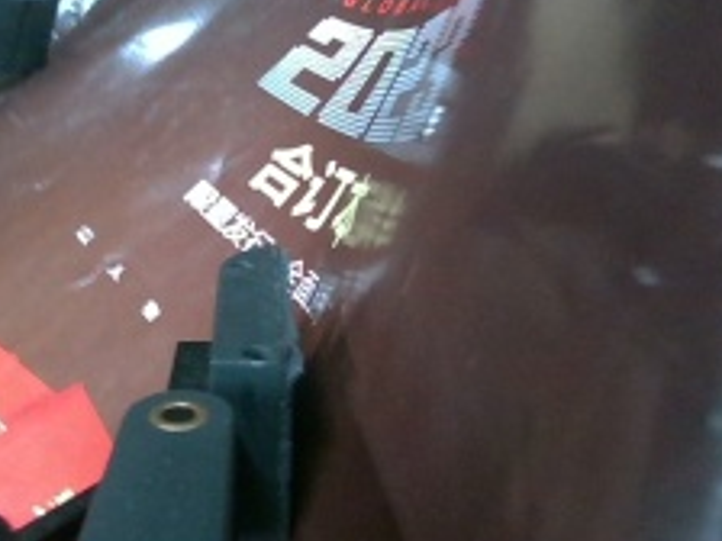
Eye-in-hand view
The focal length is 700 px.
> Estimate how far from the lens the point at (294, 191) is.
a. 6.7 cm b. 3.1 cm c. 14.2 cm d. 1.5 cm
c. 14.2 cm
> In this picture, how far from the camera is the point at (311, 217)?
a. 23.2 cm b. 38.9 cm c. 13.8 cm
c. 13.8 cm
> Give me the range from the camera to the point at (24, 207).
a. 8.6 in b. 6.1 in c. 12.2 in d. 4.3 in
b. 6.1 in
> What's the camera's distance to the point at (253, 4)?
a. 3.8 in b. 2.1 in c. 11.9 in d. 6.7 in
d. 6.7 in
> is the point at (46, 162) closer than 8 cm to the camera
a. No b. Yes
a. No
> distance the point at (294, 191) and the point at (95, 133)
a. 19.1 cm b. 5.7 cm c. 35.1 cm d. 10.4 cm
b. 5.7 cm
